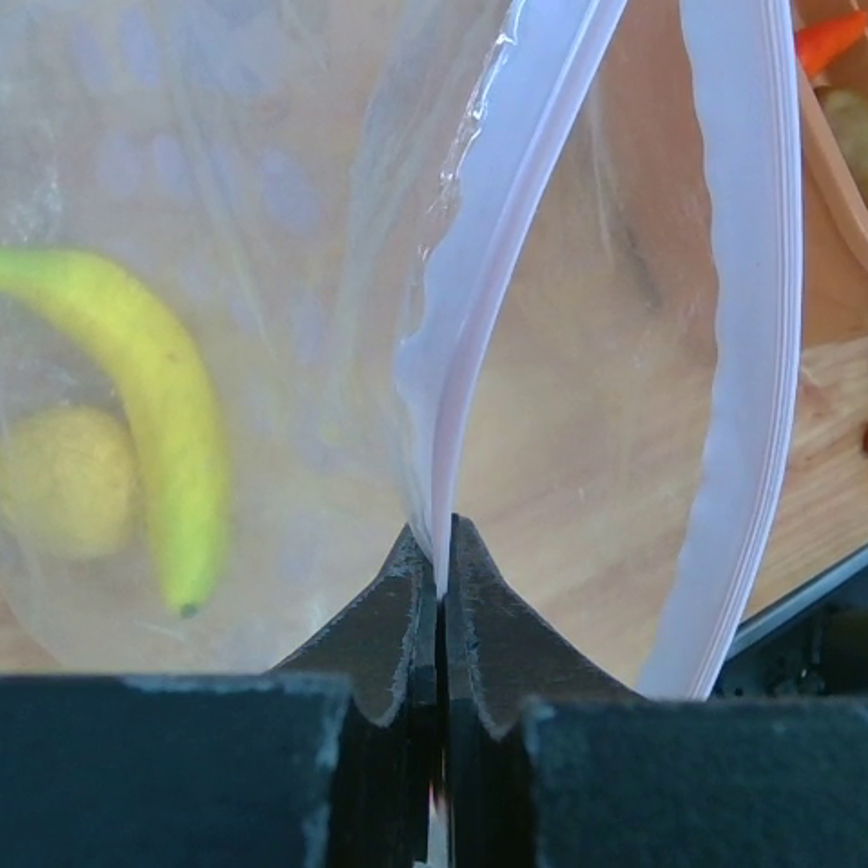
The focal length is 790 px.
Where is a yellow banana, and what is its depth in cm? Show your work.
Pixel: (75, 289)
Edge pixels: (26, 249), (227, 540)
Size in pixels = √((227 - 26)² + (540 - 249)²) = 354 px
Actual size ≈ 16.0 cm
Distance = focal length · actual size / size in pixels = 790 · 16.0 / 354 = 35.7 cm
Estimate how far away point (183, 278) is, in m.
0.375
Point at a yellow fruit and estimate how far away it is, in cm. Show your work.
Pixel: (64, 457)
Edge pixels: (62, 408), (62, 557)
Size in pixels = 557 - 408 = 149 px
Actual size ≈ 6.4 cm
Distance = focal length · actual size / size in pixels = 790 · 6.4 / 149 = 33.9 cm
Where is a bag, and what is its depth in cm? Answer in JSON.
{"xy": [202, 200], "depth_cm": 38.6}
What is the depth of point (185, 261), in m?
0.378
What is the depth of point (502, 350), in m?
0.451
